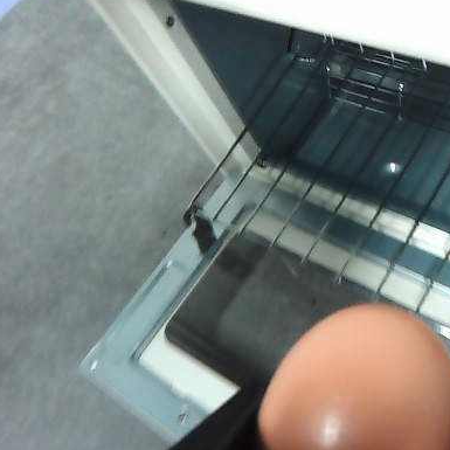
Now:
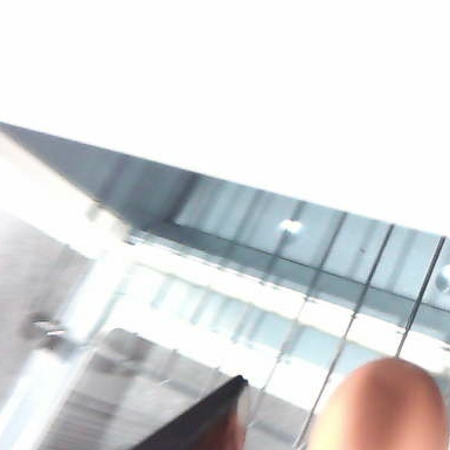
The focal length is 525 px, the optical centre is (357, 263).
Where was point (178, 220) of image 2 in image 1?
[297, 154]
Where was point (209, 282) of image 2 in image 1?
[324, 205]
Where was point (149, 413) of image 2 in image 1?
[258, 307]
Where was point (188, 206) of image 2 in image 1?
[305, 143]
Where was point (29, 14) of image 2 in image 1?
out of view
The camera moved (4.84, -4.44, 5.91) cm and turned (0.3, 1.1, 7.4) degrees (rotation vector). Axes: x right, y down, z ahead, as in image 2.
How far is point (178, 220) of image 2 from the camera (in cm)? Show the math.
Match in image 1: (297, 154)
Lens distortion: small
Without the rotation = (297, 154) rotated by (-0.3, -1.1, -7.4) degrees = (273, 166)
Shift in x = 273 - 178 = 95 px
Pixels from centre = 273 - 357 = -84 px
Depth = (focal length * move right - pixels from centre * move ahead) / shift = (525 * 4.84 - (-84) * 5.91) / 95 = (2541 - (-496.44)) / 95 = 3037.44 / 95 = 32.0 cm
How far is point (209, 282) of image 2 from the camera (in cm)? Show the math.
Match in image 1: (324, 205)
Lens distortion: small
Without the rotation = (324, 205) rotated by (-0.3, -1.1, -7.4) degrees = (307, 213)
Shift in x = 307 - 209 = 98 px
Pixels from centre = 307 - 357 = -50 px
Depth = (focal length * move right - pixels from centre * move ahead) / shift = (525 * 4.84 - (-50) * 5.91) / 98 = (2541 - (-295.5)) / 98 = 2836.5 / 98 = 28.9 cm
